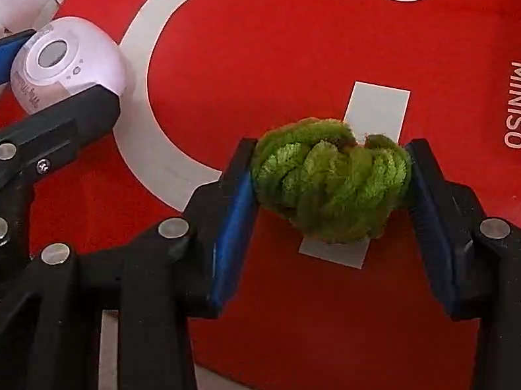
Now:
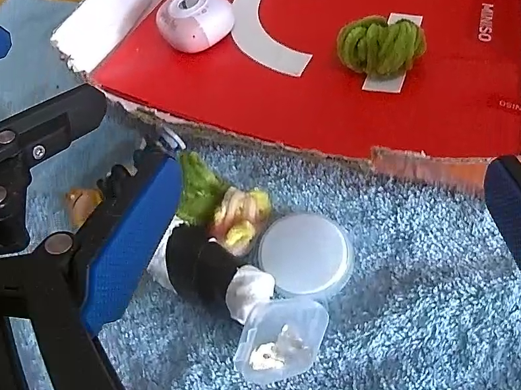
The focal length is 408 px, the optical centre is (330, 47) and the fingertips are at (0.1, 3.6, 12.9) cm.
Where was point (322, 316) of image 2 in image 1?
out of view
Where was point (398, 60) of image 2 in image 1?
[359, 227]
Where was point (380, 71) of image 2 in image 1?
[323, 238]
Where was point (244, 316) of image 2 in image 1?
out of view
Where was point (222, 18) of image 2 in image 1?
[102, 80]
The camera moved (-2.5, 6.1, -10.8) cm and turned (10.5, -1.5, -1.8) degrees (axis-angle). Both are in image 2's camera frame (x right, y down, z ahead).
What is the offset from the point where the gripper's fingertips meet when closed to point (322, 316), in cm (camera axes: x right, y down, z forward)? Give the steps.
In image 1: out of view, so can't triangulate
Depth ≈ 12.9 cm
Right of the camera ≈ -0.3 cm
Down from the camera ≈ 10.1 cm
Offset = (right, down, depth) − fingertips = (-0.3, 10.1, 12.9) − (0.1, 3.6, 12.9) = (-0.4, 6.5, 0.0) cm
Between the fingers? no
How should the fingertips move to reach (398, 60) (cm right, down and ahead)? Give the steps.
In image 1: (359, 227)
Lens distortion: large, but it mostly cancels out here
Corrected for the turn = (359, 227) rotated by (-10.5, 1.5, 1.8) degrees = (366, 327)
Disparity in y = 327 − 60 = 267 px
Pixels from centre = 327 − 47 = 280 px
Depth = (focal length × move down − pixels from centre × move ahead) ÷ disparity = (408 × 6.1 − 280 × (-10.8)) ÷ 267 = (2488.8 − (-3024)) ÷ 267 = 5512.8 ÷ 267 = 20.6 cm
Right of the camera = (x − centre x) × depth ÷ focal length = (398 − 330) × 20.6 ÷ 408 = 3.4 cm
Down from the camera = (y − centre y) × depth ÷ focal length = (60 − 47) × 20.6 ÷ 408 = 0.7 cm
Offset = (right, down, depth) − fingertips = (3.4, 0.7, 20.6) − (0.1, 3.6, 12.9) = (3.3, -2.9, 7.7) cm
Between the fingers? no
